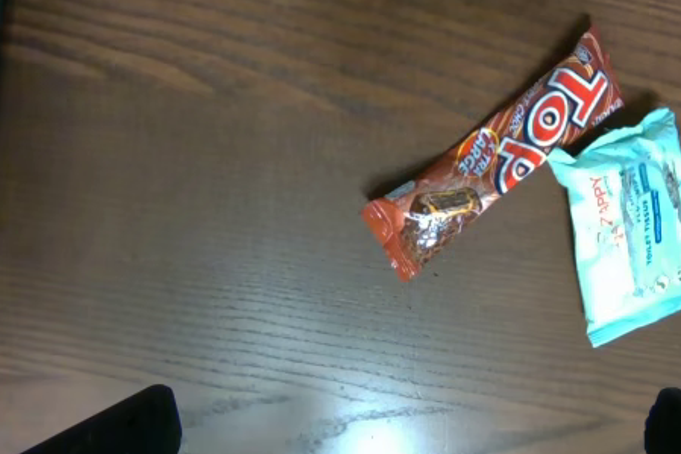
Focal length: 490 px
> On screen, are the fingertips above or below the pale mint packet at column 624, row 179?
The fingertips appear below the pale mint packet at column 624, row 179 in the picture.
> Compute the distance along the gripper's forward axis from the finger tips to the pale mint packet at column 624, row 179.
Around 19.5 centimeters forward.
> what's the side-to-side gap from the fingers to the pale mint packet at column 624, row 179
It's 12.1 centimeters right.
